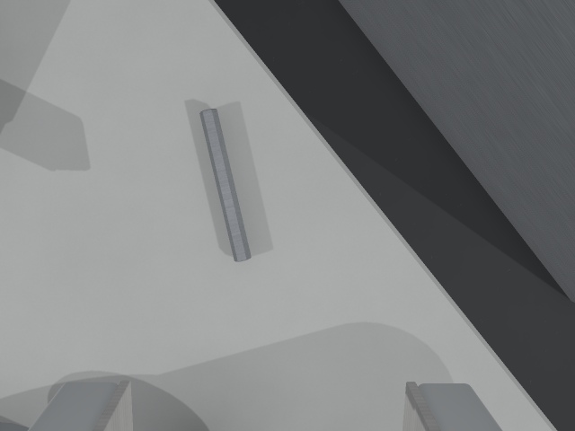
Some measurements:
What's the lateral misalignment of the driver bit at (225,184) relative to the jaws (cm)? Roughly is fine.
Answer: 2 centimeters to the left
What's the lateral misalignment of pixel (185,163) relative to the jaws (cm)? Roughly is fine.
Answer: 4 centimeters to the left
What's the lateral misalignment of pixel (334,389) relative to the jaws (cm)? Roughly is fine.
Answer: 3 centimeters to the right
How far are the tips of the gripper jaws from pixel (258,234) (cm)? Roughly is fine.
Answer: approximately 10 centimeters
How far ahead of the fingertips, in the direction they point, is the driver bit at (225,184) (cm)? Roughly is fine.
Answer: approximately 9 centimeters
